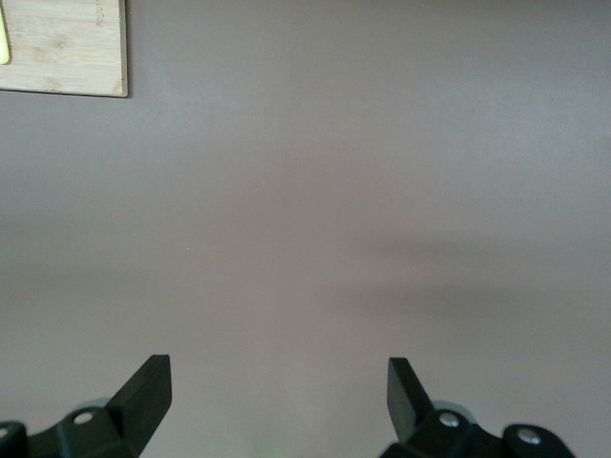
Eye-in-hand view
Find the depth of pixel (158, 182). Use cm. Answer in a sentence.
Pixel (158, 182) sits 55.6 centimetres from the camera.

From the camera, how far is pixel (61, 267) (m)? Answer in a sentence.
The distance between the lens and pixel (61, 267) is 0.582 metres.

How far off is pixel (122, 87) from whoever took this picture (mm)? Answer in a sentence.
Pixel (122, 87) appears at a camera distance of 515 millimetres.

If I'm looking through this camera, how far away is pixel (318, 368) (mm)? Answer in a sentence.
Seen from the camera, pixel (318, 368) lies at a depth of 624 millimetres.

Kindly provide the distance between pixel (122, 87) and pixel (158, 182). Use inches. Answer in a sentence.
The segment joining pixel (122, 87) and pixel (158, 182) has a length of 5.5 inches.

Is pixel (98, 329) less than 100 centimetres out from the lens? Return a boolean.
true

